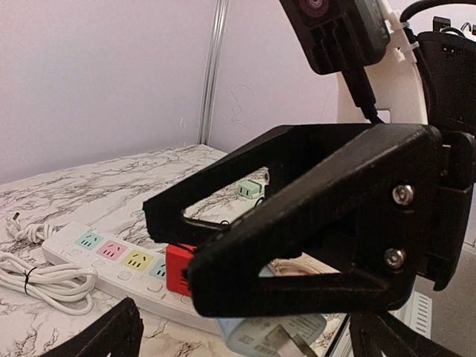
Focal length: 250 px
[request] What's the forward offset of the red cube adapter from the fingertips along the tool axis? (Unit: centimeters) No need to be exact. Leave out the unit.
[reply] 12
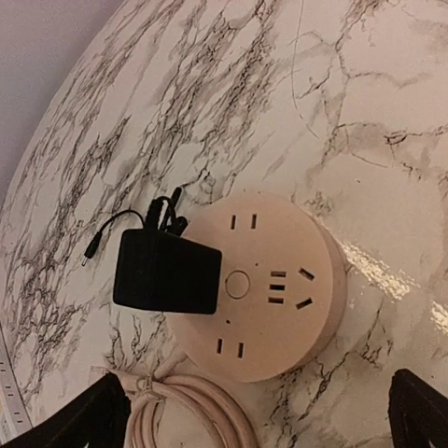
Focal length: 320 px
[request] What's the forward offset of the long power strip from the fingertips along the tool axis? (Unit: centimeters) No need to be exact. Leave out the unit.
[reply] 8
